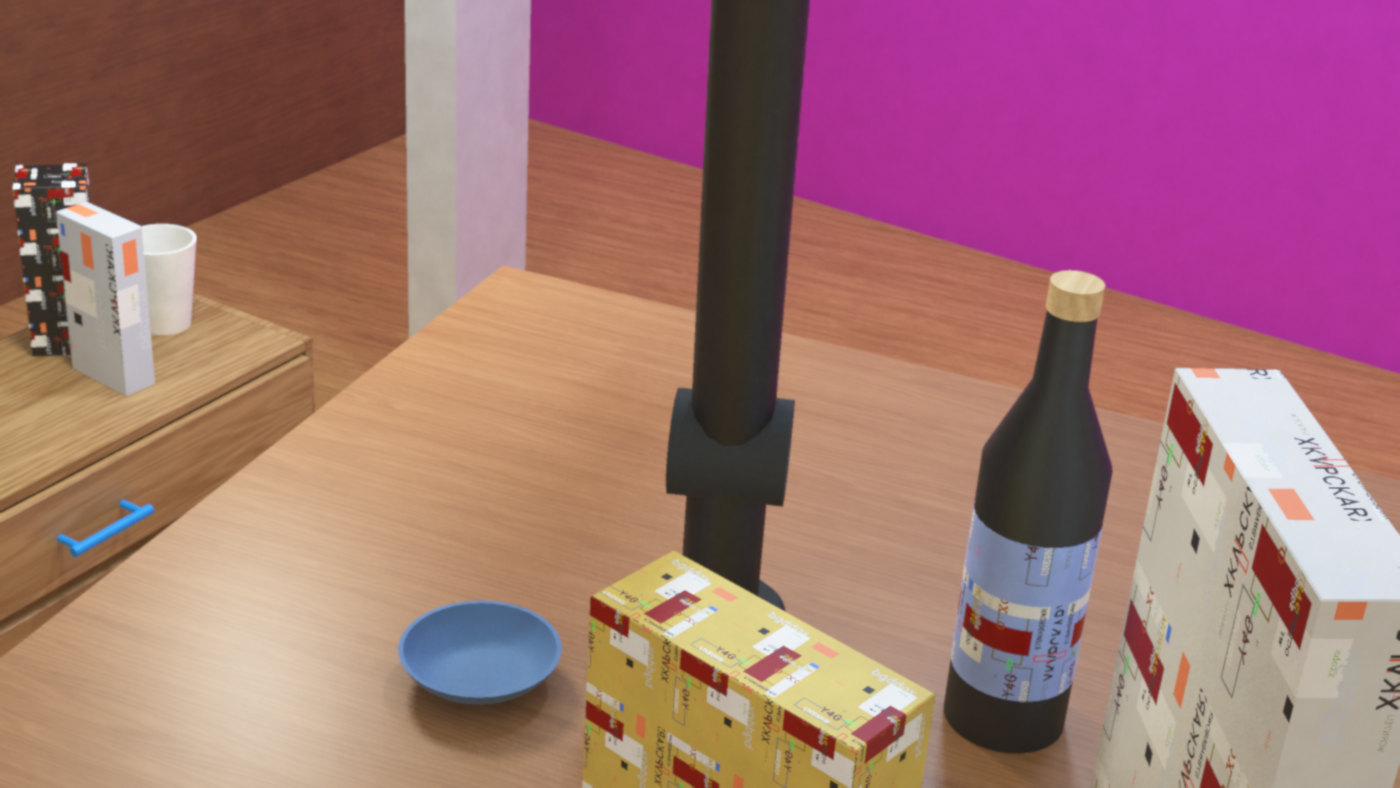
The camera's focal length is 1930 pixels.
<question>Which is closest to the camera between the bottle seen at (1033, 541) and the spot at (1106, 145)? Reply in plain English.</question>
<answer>It looks like the bottle seen at (1033, 541) is nearer.</answer>
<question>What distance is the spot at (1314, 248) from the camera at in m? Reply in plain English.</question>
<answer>I'd estimate 3.71 m.</answer>
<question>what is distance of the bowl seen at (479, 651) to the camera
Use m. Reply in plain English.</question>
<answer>Around 1.23 m.</answer>
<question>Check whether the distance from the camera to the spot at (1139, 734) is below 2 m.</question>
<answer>Yes.</answer>
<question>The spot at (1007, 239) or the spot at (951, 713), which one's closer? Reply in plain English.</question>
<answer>The spot at (951, 713) is closer to the camera.</answer>
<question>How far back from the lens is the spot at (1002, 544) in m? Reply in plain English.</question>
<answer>It's about 1.12 m away.</answer>
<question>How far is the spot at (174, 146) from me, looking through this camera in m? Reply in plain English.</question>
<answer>It's 3.87 m away.</answer>
